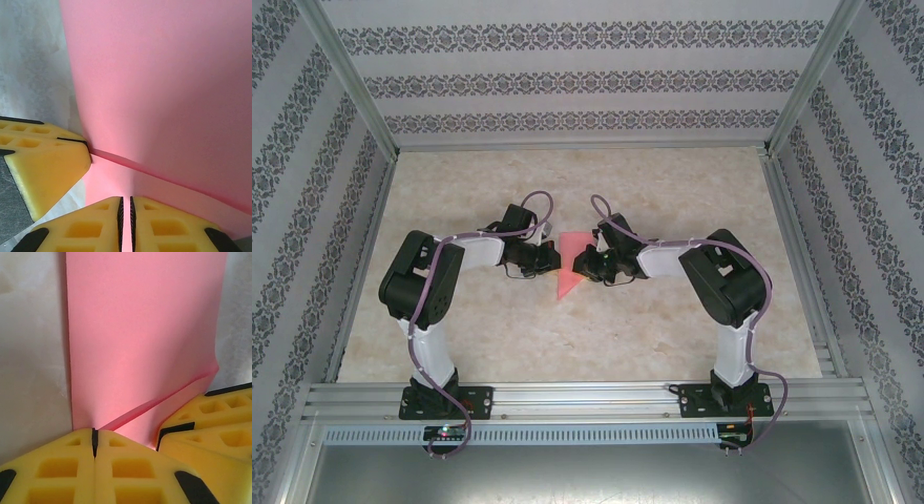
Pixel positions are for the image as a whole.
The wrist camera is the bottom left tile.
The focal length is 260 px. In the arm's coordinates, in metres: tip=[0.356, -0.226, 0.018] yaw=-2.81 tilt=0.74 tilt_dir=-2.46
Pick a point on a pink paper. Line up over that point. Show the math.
Pink paper: at (149, 309)
Spot straight below the gripper: (88, 438)
Error right in the picture ≈ 0.030 m
Error up in the picture ≈ 0.047 m
Picture right, in the arm's axes = (cos(yaw), sin(yaw)) = (cos(-2.81), sin(-2.81)) = (-0.946, -0.326)
Picture up, in the arm's axes = (-sin(yaw), cos(yaw)) = (0.326, -0.946)
Move = error right × picture right + error up × picture up = 0.030 × (-0.946, -0.326) + 0.047 × (0.326, -0.946) = (-0.013, -0.054) m
Target = tip + move = (0.356, -0.226) + (-0.013, -0.054) = (0.343, -0.280) m
Distance to move = √((-0.013)² + (-0.054)²) = 0.056 m
Lined up before the move (within 0.02 m)? 0.056 ≥ 0.02, so no
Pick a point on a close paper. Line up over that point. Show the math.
Close paper: at (149, 290)
Spot straight below the gripper: (88, 438)
Error right in the picture ≈ 0.028 m
Error up in the picture ≈ 0.055 m
Picture right, in the arm's axes = (cos(yaw), sin(yaw)) = (cos(-2.81), sin(-2.81)) = (-0.946, -0.326)
Picture up, in the arm's axes = (-sin(yaw), cos(yaw)) = (0.326, -0.946)
Move = error right × picture right + error up × picture up = 0.028 × (-0.946, -0.326) + 0.055 × (0.326, -0.946) = (-0.009, -0.061) m
Target = tip + move = (0.356, -0.226) + (-0.009, -0.061) = (0.347, -0.287) m
Distance to move = √((-0.009)² + (-0.061)²) = 0.062 m
Lined up before the move (within 0.02 m)? 0.062 ≥ 0.02, so no
